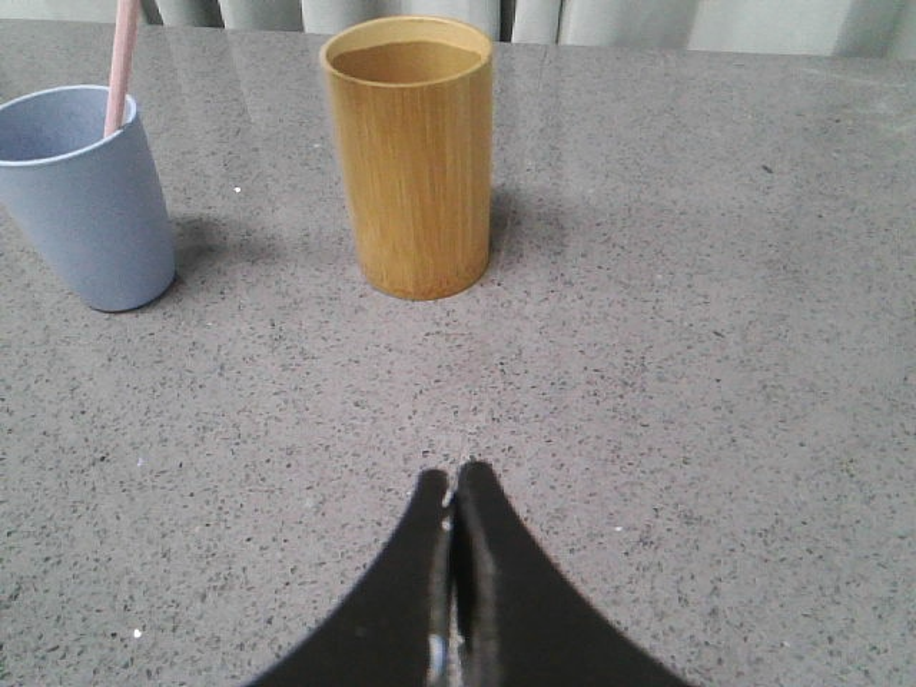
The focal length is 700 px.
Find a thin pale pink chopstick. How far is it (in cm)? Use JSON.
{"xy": [129, 42], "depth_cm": 31.4}
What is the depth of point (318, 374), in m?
0.358
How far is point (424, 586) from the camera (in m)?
0.078
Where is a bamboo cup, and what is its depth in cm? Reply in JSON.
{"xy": [395, 93], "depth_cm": 30.7}
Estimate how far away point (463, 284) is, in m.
0.398
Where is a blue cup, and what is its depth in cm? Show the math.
Position in the image: (80, 192)
Edge pixels: (54, 89), (109, 311)
Span in the image = sqrt((109 - 54)^2 + (311 - 89)^2) = 229 px
Actual span: about 11.8 cm
Depth = focal length * actual span / span in the image = 700 * 11.8 / 229 = 36.1 cm
